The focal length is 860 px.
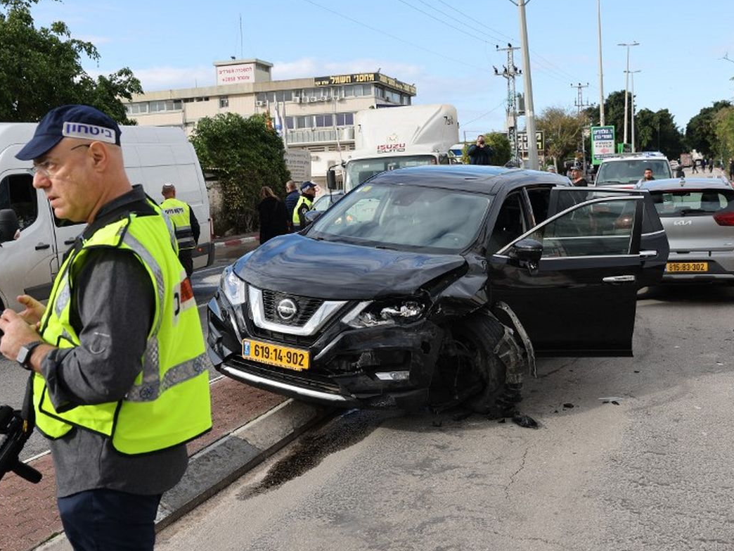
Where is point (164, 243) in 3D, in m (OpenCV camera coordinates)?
(-0.56, -0.09, 2.38)

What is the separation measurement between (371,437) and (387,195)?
2.52 m

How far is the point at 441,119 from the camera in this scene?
20.7 meters

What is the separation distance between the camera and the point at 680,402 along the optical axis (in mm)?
6534

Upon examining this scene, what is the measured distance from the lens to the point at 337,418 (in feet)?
21.6

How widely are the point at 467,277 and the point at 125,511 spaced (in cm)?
420

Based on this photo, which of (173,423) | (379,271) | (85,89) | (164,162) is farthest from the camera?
(85,89)

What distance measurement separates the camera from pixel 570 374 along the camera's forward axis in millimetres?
7723

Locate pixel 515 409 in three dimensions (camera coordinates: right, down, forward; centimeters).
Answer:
(111, 100, 636)

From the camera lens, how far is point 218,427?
19.5 feet

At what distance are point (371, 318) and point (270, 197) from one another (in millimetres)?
9387

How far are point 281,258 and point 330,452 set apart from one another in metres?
1.53

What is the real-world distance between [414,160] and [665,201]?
758cm

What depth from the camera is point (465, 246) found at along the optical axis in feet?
22.1

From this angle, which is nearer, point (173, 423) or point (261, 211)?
point (173, 423)

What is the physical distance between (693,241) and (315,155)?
45263 millimetres

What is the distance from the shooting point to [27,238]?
32.3 ft

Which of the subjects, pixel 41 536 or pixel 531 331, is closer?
pixel 41 536

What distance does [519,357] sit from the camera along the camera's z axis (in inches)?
240

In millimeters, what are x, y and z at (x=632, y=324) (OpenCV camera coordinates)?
(2133, 396, 6790)

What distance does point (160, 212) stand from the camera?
2521 millimetres

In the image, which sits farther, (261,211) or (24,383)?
(261,211)

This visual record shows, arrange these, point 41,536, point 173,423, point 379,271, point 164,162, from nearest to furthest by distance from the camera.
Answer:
point 173,423, point 41,536, point 379,271, point 164,162
